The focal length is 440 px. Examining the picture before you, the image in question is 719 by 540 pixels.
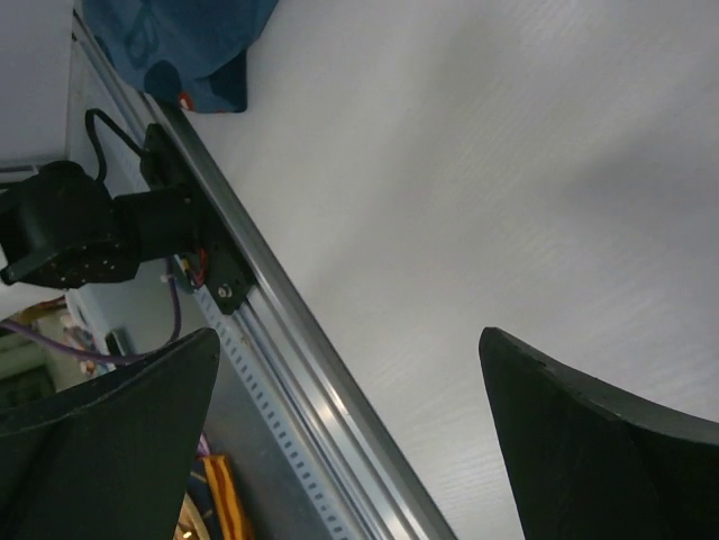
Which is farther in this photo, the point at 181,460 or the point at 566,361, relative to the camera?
the point at 566,361

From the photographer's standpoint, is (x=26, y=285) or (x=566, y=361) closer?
(x=566, y=361)

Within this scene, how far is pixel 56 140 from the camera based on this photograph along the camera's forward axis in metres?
0.634

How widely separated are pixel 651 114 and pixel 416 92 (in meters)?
0.108

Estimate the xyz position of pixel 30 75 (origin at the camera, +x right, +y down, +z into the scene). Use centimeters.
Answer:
(-41.0, -24.7, 54.4)

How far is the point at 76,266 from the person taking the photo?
32.8 cm

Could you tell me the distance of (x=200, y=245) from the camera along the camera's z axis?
0.414 meters

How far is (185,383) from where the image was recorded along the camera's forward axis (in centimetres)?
12.0

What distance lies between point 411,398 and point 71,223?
0.274 meters

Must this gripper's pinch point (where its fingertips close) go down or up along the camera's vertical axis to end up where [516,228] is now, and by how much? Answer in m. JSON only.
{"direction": "up", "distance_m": 0.041}

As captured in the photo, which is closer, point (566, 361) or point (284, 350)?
point (566, 361)

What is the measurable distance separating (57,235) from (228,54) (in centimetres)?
17.7

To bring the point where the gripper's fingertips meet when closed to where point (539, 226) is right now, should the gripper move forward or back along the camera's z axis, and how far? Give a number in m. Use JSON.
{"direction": "forward", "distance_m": 0.052}

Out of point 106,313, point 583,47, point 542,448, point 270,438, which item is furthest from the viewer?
point 106,313

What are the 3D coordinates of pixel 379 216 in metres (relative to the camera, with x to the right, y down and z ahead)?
(0.012, -0.035, 0.268)

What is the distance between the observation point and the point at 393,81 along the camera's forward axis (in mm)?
234

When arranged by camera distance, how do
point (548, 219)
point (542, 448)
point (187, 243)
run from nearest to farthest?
point (542, 448)
point (548, 219)
point (187, 243)

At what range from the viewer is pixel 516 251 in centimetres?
21.2

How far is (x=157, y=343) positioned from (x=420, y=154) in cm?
51.2

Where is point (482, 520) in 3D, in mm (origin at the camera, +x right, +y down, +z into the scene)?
(79, 158, 280)

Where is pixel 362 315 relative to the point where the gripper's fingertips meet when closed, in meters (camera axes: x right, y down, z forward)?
(0.006, 0.008, 0.155)

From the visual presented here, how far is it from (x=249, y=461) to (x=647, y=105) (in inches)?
19.39

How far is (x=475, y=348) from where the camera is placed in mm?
246

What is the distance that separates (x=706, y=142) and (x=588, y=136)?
39 mm

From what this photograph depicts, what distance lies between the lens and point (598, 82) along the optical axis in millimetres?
169

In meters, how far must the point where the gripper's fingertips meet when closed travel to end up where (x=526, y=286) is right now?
0.107

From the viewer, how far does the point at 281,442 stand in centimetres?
43.3
